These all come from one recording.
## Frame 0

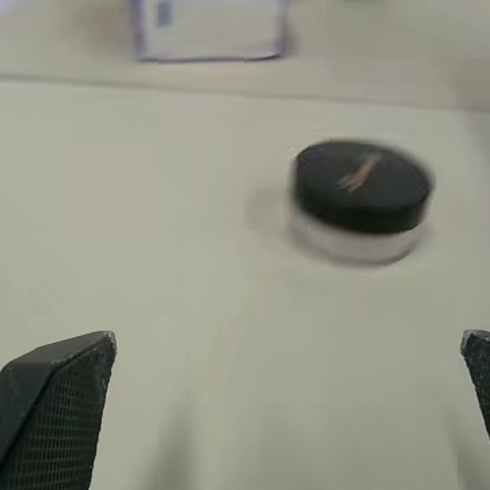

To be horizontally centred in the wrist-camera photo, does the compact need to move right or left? left
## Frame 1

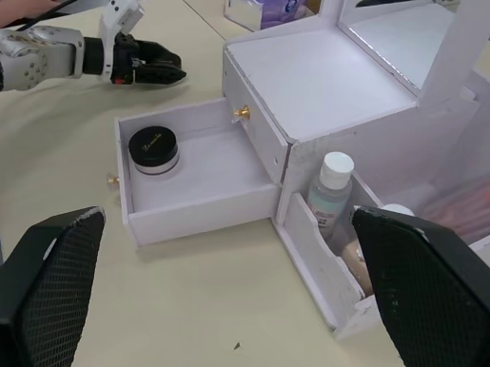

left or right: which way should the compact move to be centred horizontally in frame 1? right
